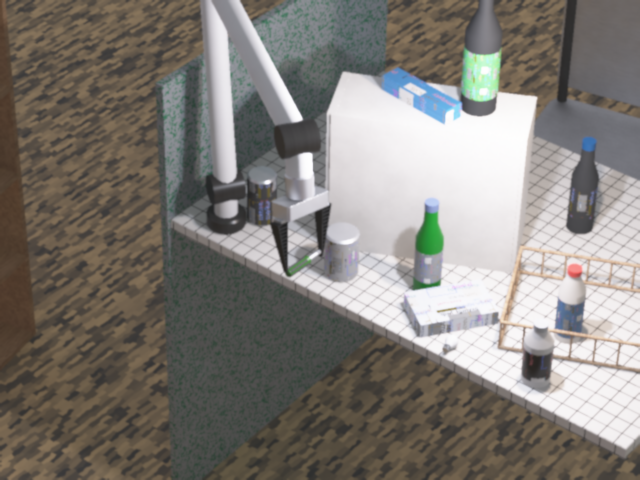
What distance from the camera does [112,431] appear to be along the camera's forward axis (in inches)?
203.87

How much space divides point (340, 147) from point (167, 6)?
274.4 centimetres

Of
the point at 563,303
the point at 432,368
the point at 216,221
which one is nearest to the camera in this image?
the point at 563,303

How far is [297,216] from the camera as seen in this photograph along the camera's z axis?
12.644ft

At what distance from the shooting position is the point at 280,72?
15.091 feet

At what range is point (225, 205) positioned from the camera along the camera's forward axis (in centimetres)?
439.9

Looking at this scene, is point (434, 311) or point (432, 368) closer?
point (434, 311)

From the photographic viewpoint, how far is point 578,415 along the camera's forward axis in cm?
398.2

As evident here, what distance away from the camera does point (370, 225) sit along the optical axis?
4.34 m

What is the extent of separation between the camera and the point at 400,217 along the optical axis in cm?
431.1

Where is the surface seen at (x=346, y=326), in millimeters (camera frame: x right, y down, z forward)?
(70, 230, 5351)

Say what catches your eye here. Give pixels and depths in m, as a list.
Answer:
- bottle (570, 304): 4.090 m
- can (341, 252): 4.251 m

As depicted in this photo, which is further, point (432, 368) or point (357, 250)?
point (432, 368)

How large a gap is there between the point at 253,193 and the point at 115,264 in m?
1.40

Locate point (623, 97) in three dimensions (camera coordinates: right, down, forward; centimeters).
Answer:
(82.8, -38.9, 550.2)

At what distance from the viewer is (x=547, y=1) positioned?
6.92m

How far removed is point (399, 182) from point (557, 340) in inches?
18.51

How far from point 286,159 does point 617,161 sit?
5.752ft
